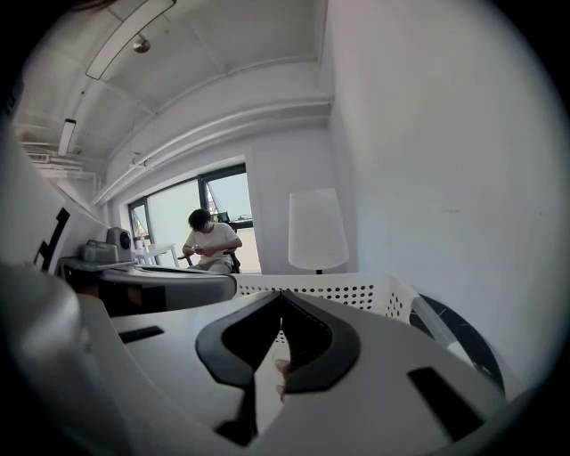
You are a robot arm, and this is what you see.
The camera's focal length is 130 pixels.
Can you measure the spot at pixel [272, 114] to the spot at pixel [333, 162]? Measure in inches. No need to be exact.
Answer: 33 inches
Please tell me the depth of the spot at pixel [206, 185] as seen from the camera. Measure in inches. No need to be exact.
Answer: 78 inches
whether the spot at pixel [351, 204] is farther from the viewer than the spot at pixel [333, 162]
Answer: No
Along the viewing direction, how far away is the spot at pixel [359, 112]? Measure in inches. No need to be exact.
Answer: 24 inches
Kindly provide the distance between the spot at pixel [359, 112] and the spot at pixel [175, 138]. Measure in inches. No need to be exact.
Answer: 69 inches
